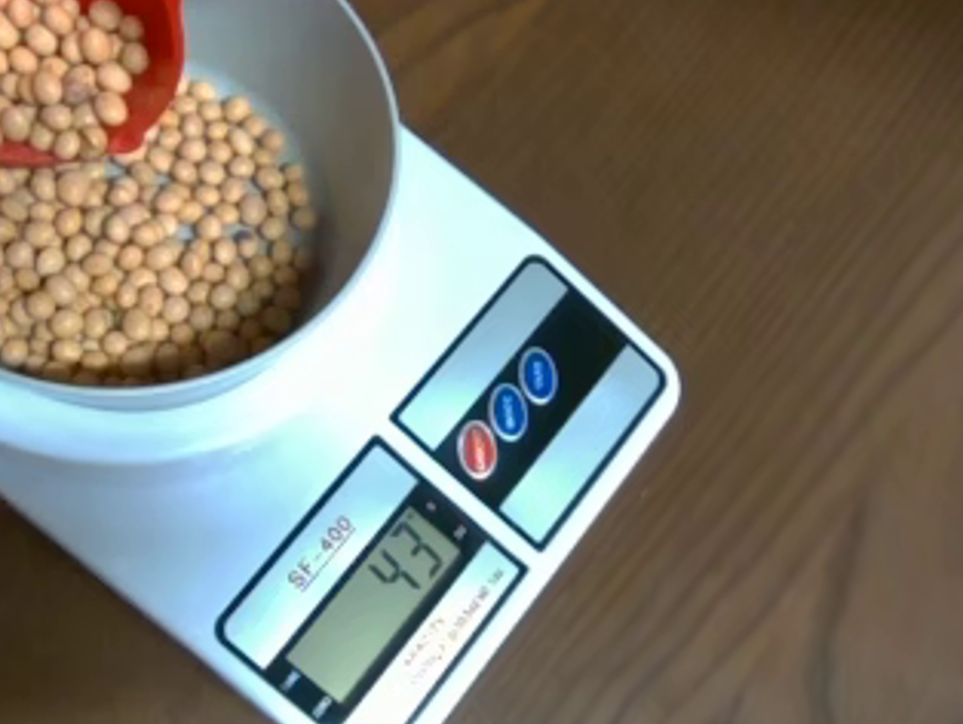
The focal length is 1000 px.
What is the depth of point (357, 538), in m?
0.26
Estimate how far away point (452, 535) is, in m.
0.27
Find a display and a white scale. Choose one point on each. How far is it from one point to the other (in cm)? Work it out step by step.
Display: at (403, 569), depth ≈ 26.4 cm
White scale: at (332, 526), depth ≈ 26.1 cm
Offset in the image plane ≈ 2.2 cm
Depth offset = 26.4 - 26.1 = 0.3 cm
Distance = sqrt(offset in the image plane^2 + depth offset^2) = sqrt(2.2^2 + 0.3^2) = 2.2 cm
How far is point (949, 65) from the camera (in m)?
0.36
